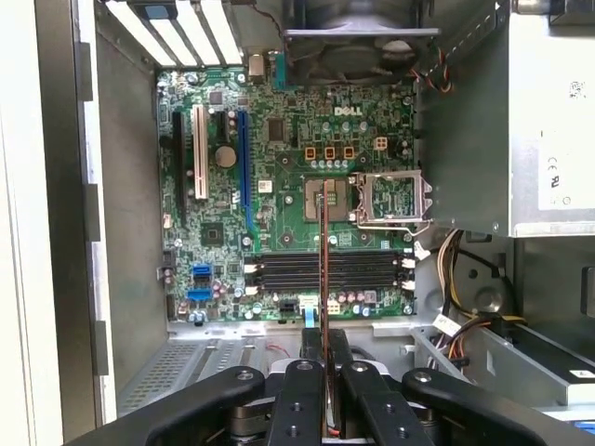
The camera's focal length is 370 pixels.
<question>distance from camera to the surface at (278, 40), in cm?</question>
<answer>Approximately 29.0 centimeters.</answer>
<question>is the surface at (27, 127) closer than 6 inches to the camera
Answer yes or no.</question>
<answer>No.</answer>
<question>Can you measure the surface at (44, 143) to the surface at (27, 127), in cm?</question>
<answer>Approximately 1.2 centimeters.</answer>
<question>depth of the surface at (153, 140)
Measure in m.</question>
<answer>Approximately 0.345 meters.</answer>
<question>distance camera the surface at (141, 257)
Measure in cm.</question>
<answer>Approximately 31.2 centimeters.</answer>
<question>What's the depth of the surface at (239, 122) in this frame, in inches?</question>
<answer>Approximately 13.4 inches.</answer>
